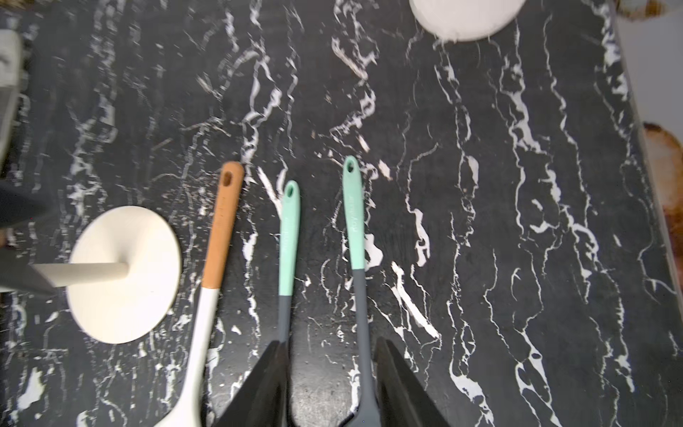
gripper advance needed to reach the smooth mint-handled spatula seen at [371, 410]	5.3cm
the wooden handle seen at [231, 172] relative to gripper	left: 10.8cm, up: 1.4cm and forward: 18.1cm
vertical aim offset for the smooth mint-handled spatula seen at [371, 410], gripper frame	down: 14.5cm
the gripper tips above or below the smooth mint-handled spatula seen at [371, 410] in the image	above
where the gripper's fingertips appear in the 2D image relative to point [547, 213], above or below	below
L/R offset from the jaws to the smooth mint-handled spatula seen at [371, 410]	right: 3.4cm
